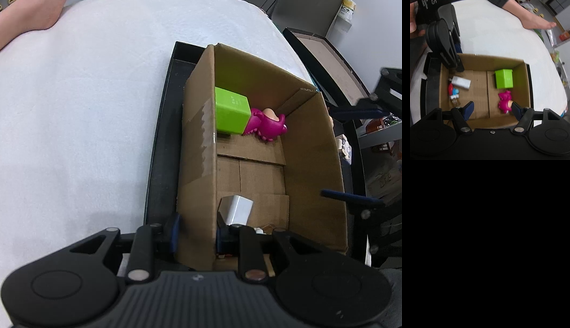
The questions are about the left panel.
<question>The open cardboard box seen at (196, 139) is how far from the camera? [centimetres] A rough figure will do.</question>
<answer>Approximately 16 centimetres.</answer>
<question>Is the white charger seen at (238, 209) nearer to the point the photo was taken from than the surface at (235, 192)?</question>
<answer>Yes.</answer>
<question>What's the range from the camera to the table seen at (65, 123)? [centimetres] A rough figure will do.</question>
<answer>Approximately 20 centimetres.</answer>
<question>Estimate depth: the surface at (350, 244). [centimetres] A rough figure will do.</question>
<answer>Approximately 31 centimetres.</answer>
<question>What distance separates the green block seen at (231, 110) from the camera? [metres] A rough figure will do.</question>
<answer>Approximately 0.21 metres.</answer>
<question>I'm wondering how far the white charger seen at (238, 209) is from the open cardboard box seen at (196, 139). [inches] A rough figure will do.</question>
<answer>Approximately 3 inches.</answer>
